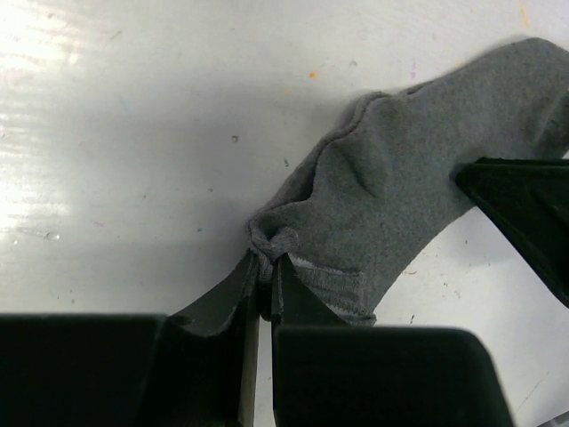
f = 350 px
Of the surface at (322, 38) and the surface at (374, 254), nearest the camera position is the surface at (322, 38).
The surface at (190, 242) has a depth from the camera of 15 cm.
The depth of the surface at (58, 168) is 12 cm.
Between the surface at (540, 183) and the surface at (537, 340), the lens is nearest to the surface at (540, 183).
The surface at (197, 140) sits 13 cm from the camera.
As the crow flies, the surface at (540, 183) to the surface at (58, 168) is 20 cm.
